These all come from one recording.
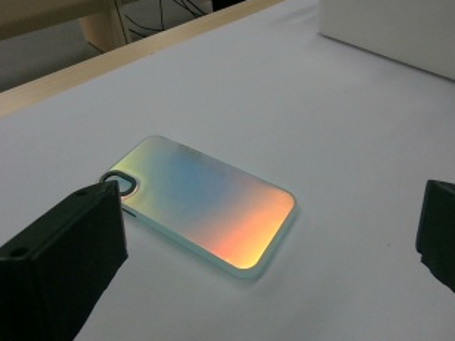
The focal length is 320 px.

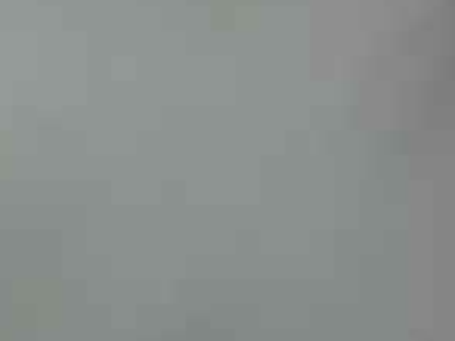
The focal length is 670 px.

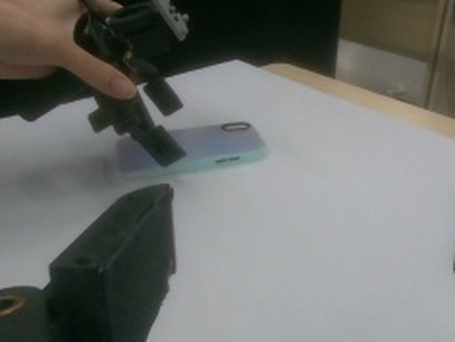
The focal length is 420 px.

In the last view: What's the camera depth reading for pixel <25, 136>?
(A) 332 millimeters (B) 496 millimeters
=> B
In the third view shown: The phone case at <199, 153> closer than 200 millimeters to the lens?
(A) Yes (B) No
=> B
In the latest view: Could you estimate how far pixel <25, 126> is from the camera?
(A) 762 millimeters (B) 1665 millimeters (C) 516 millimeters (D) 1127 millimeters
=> C
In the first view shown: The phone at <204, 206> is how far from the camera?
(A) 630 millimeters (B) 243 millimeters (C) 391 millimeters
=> B
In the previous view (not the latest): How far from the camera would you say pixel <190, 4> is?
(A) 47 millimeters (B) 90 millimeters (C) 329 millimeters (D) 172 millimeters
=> C
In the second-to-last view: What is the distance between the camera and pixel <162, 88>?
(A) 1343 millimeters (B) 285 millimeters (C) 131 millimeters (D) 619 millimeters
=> B
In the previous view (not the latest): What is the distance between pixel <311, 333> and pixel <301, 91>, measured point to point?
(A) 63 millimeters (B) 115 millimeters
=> B
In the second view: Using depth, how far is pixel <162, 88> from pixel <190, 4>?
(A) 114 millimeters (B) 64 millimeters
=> B
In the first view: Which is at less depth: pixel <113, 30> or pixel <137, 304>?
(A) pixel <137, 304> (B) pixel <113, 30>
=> A
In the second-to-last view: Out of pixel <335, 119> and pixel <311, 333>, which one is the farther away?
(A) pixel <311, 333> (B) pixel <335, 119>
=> B
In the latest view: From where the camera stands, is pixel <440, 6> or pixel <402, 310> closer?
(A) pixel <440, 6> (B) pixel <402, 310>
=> B
